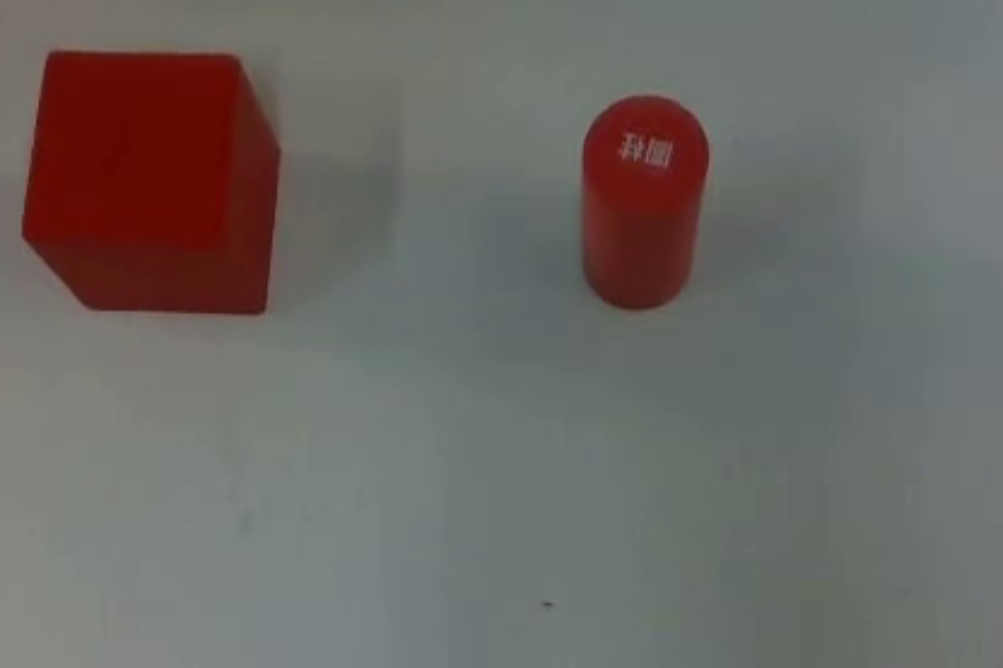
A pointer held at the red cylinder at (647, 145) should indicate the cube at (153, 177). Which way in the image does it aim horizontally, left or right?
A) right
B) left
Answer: B)
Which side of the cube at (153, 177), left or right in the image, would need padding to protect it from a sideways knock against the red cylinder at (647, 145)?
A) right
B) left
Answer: A)
